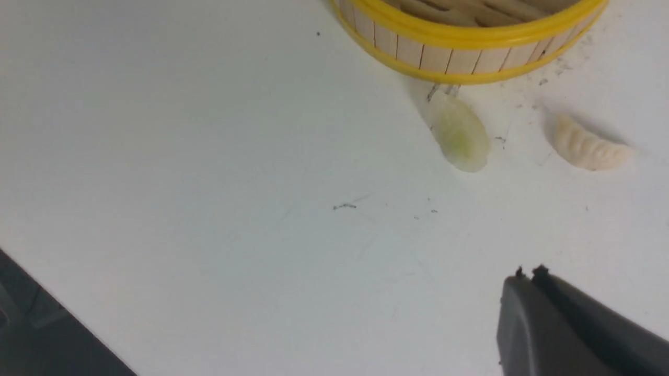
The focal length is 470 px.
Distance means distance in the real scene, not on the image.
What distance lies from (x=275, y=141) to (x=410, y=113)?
0.10 meters

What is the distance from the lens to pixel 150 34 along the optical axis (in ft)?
1.26

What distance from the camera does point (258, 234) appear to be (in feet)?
1.13

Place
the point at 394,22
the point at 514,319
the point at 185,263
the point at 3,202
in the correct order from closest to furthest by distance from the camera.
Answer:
1. the point at 514,319
2. the point at 394,22
3. the point at 185,263
4. the point at 3,202

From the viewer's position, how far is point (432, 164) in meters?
0.34

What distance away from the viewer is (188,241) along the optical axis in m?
0.35

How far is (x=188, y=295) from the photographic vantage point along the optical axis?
340mm

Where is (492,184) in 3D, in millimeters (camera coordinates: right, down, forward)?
(104, -9, 334)

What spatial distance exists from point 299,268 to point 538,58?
8.71 inches

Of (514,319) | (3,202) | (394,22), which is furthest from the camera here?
(3,202)

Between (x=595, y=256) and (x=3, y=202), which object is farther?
(x=3, y=202)

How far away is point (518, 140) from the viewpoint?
0.34m

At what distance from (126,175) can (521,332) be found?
0.34 metres

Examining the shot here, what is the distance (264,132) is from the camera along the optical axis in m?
0.36

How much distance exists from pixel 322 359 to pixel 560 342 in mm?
259

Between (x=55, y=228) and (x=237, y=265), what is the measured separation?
145 mm

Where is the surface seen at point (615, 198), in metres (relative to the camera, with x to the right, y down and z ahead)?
(0.185, 0.001, 0.324)

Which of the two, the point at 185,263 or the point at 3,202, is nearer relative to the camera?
the point at 185,263

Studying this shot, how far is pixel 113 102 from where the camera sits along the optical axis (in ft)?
1.23

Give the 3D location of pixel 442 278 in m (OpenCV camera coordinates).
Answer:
(0.067, 0.056, 0.325)

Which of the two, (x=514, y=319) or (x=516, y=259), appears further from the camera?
(x=516, y=259)

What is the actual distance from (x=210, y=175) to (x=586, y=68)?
28.6 centimetres

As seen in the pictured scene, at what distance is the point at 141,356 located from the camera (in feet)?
1.10
